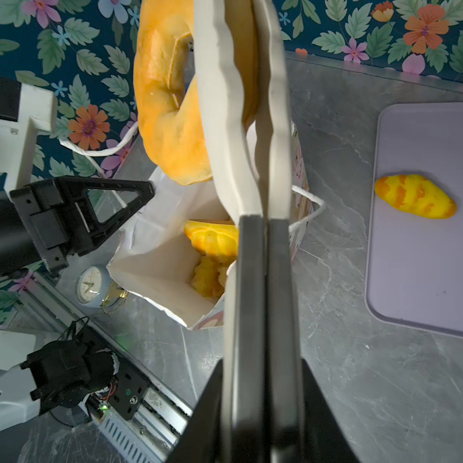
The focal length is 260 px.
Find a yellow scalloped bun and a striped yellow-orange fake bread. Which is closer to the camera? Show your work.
Yellow scalloped bun: at (213, 237), depth ≈ 32.5 cm
Striped yellow-orange fake bread: at (411, 193), depth ≈ 42.4 cm
Compare the depths: 32.5 < 42.4
Answer: yellow scalloped bun
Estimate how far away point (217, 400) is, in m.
0.071
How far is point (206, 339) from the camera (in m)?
0.486
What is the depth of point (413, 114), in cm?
50.2
